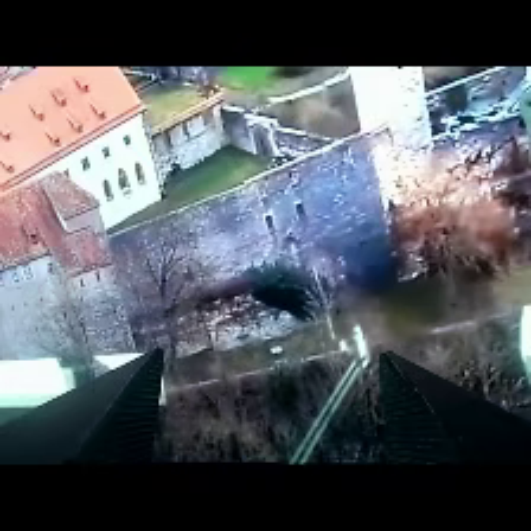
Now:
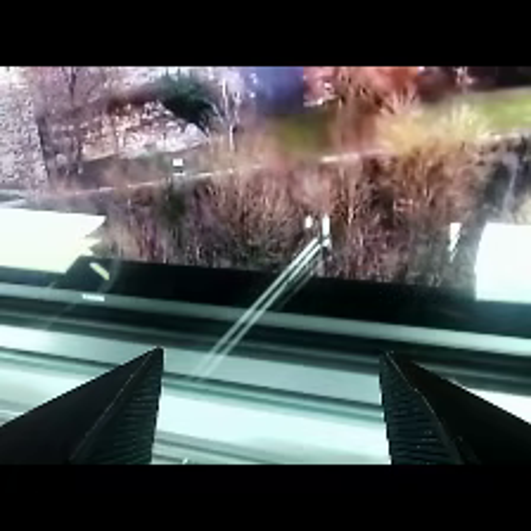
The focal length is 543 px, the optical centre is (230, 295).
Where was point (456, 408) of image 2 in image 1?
on the gripper
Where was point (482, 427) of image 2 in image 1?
on the gripper
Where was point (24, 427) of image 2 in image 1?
on the gripper
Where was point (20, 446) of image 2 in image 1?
on the gripper
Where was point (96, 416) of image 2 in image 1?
on the gripper
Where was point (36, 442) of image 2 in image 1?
on the gripper
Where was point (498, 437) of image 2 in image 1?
on the gripper
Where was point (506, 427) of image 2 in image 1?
on the gripper
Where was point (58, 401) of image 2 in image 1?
on the gripper
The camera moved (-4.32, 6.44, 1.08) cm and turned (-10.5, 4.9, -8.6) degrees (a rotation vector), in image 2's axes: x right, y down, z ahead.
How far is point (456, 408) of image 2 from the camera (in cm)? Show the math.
Same point in image 1: it moves with the camera, so can't triangulate
Estimated depth ≈ 13.0 cm
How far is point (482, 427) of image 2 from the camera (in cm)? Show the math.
Same point in image 1: it moves with the camera, so can't triangulate
Estimated depth ≈ 12.0 cm
